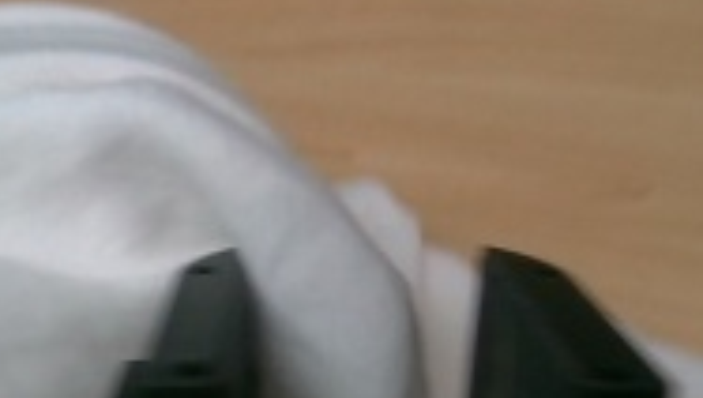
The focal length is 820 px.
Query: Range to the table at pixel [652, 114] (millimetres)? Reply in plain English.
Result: Approximately 268 mm.
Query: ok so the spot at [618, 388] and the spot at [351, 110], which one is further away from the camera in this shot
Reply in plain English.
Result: The farther one is the spot at [351, 110].
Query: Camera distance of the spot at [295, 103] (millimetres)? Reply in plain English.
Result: 322 mm.
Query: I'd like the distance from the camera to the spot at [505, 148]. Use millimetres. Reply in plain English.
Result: Estimated at 274 mm.
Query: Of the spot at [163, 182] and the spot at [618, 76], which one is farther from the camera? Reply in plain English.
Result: The spot at [618, 76], by depth.
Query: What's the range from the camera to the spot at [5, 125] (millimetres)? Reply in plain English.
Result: It's 130 mm away.
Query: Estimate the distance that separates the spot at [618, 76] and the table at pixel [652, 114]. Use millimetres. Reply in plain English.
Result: Somewhere around 22 mm.
